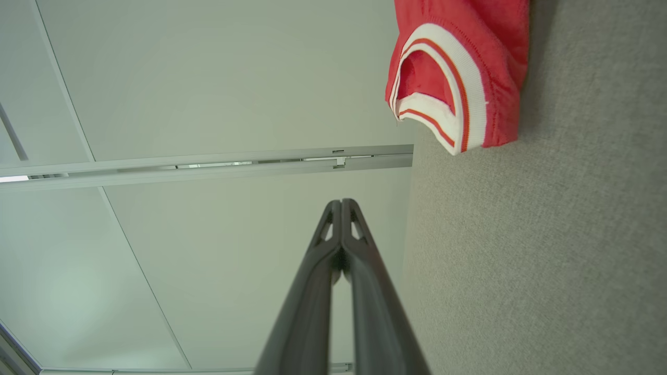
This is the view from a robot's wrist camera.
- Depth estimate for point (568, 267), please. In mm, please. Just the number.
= 128
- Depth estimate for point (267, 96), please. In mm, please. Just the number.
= 550
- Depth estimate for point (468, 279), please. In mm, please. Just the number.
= 218
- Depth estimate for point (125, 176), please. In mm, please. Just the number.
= 613
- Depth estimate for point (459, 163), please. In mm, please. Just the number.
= 216
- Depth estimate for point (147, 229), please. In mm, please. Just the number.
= 673
